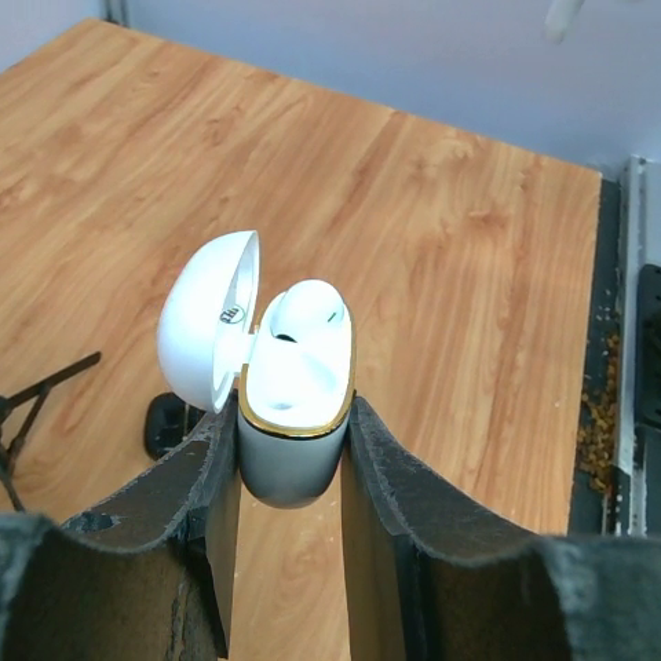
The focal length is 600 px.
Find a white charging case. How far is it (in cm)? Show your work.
Position in the image: (295, 389)
Edge pixels: (192, 259), (341, 454)
Size in pixels = √((341 − 192)² + (454 − 259)²) = 245 px
Real size ≈ 5.0 cm
Depth = focal length × real size / size in pixels = 600 × 5.0 / 245 = 12.2 cm
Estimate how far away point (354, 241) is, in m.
0.584
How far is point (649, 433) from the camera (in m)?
0.480
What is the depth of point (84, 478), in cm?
40.7
